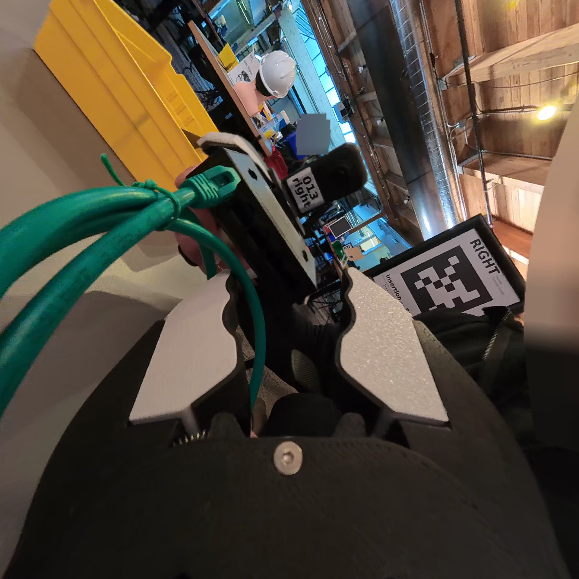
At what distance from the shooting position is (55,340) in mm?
176

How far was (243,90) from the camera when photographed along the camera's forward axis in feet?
4.894

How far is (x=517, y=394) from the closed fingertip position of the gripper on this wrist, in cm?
27.9

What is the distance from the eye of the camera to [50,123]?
0.865 feet

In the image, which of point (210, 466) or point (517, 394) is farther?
point (517, 394)

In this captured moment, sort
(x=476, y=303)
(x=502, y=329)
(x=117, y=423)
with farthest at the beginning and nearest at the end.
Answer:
(x=476, y=303) > (x=502, y=329) > (x=117, y=423)

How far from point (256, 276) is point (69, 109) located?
0.358 meters

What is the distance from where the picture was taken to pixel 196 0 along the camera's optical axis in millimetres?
3310

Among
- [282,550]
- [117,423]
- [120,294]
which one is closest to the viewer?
[282,550]

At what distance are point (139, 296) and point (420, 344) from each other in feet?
0.883

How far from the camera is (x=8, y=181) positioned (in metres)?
0.199

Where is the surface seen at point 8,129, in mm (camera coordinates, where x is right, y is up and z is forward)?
(-255, 145, 220)

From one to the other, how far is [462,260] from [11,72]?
81.0cm

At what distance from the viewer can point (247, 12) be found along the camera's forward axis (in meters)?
4.955

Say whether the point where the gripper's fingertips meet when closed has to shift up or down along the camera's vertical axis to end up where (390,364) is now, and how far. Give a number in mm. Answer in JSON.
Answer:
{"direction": "down", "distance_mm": 33}

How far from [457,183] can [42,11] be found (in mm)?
4789

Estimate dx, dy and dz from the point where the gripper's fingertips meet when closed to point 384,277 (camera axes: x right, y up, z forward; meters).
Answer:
(0.260, 0.021, 0.522)

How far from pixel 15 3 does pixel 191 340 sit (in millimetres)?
538

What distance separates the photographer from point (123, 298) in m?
0.240

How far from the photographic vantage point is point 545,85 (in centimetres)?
250.1

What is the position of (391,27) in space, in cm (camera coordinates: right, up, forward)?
(133.9, 343.8, 318.5)

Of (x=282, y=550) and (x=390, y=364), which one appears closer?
(x=282, y=550)

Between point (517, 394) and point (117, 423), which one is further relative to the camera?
point (517, 394)

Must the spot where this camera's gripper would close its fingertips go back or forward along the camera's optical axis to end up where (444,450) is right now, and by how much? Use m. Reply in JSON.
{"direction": "back", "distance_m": 0.089}

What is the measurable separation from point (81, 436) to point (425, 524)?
0.073 metres

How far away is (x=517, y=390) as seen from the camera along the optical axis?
0.248 metres

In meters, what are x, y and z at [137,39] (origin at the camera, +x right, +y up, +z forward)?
(-0.234, 0.385, 0.375)
